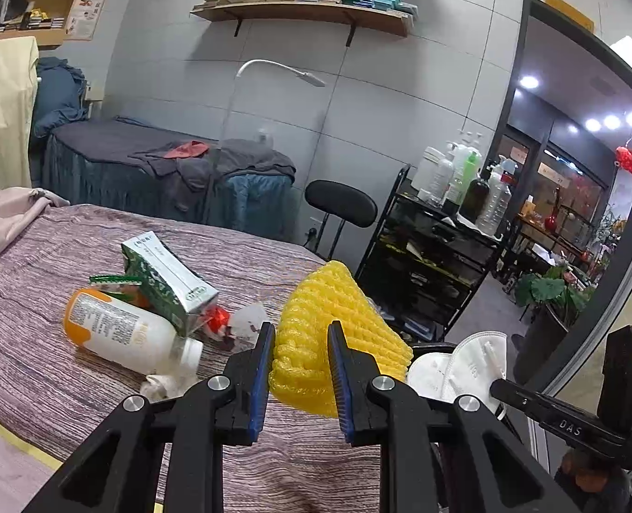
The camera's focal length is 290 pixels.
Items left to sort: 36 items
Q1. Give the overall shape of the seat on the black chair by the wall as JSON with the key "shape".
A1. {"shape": "rounded"}

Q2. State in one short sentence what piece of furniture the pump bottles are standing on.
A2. The pump bottles are standing on top of a black cart.

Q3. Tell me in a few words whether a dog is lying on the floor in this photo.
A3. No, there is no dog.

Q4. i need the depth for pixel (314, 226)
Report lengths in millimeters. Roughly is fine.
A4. Roughly 1378 mm

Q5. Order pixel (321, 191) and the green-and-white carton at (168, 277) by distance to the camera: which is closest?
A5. The green-and-white carton at (168, 277)

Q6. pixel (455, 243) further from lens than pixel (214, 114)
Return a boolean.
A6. False

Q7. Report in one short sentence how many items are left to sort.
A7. There are 36 items left to sort.

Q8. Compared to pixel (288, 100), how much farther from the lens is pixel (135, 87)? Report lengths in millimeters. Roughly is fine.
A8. Roughly 388 mm

